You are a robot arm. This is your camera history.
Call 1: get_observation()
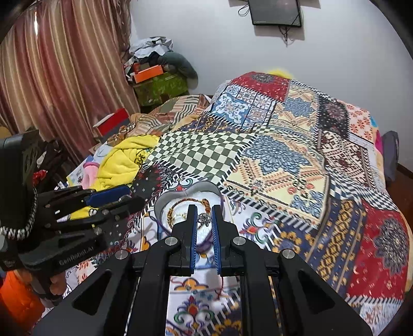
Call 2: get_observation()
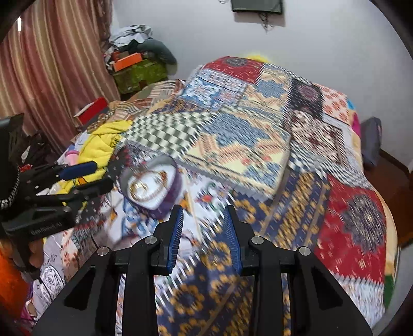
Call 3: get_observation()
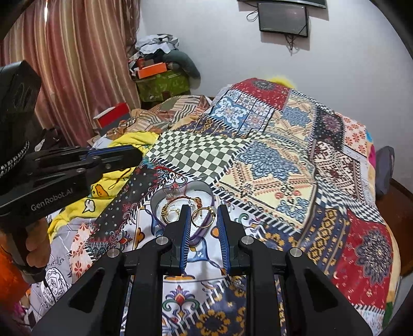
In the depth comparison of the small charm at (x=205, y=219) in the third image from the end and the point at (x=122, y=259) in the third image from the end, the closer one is the point at (x=122, y=259) in the third image from the end.
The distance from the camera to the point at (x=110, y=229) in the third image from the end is 11 cm.
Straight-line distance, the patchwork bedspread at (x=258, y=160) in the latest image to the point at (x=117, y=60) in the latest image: 187 cm.
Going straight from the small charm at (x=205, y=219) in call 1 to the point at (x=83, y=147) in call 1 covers 173 cm.
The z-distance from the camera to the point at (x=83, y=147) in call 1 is 135 cm.
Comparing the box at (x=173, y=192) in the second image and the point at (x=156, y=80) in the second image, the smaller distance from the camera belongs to the box at (x=173, y=192) in the second image.
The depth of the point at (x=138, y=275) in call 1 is 6 cm.
